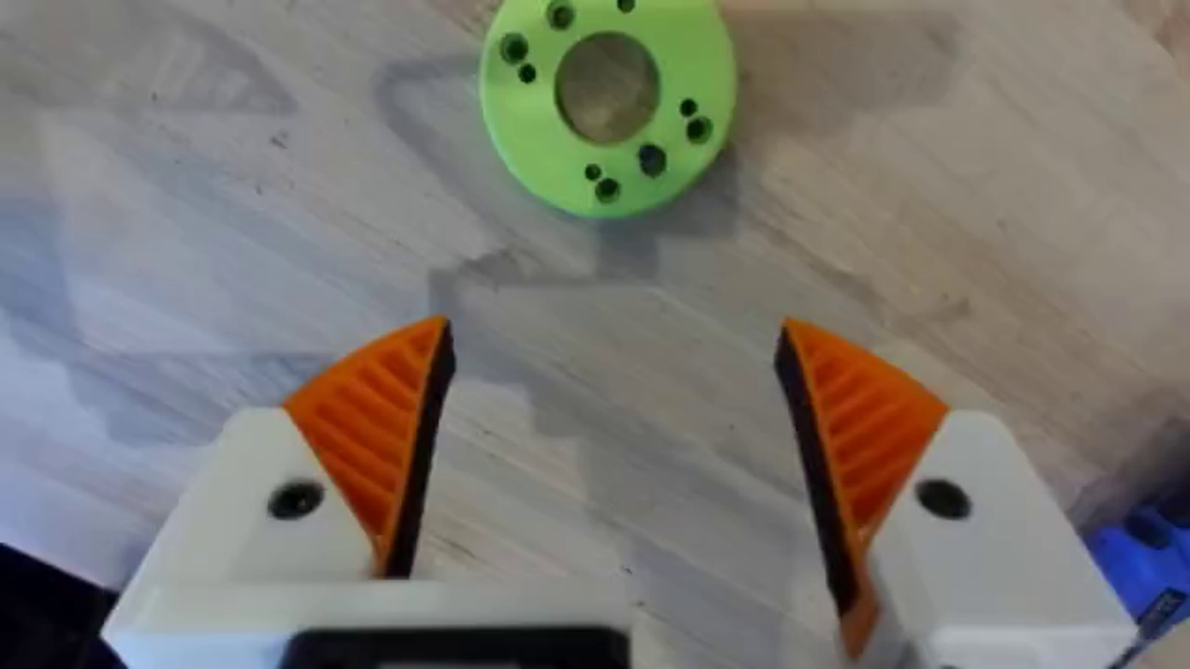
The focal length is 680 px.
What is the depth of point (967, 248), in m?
0.277
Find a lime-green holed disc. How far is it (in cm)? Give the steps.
Position in the image: (601, 179)
Endpoints: (484, 108), (733, 108)
Size in pixels = 733 - 484 = 249 px
Physical size: about 8.7 cm
Distance = focal length * physical size / size in pixels = 680 * 8.7 / 249 = 23.8 cm
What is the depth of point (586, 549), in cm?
32.5
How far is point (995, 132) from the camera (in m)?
0.261
